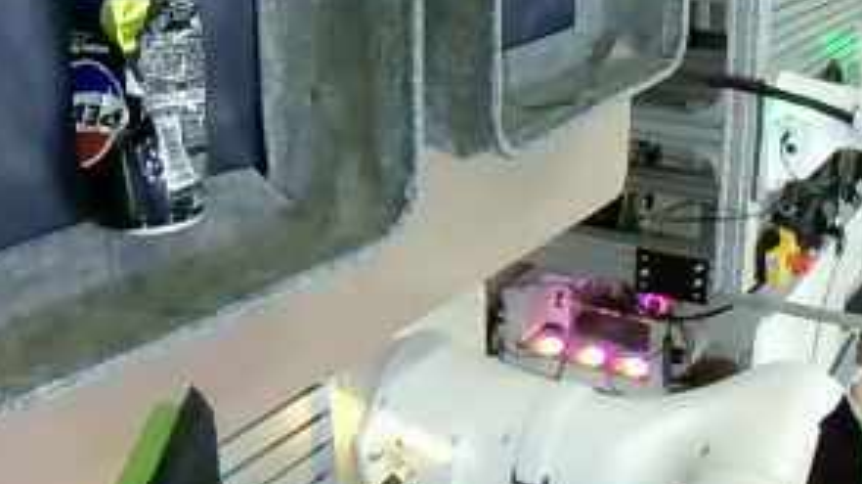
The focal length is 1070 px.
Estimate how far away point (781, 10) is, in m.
1.87
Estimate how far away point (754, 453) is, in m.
0.77
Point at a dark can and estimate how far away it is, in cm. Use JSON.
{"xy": [136, 33], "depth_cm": 42.3}
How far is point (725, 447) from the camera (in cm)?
79.2
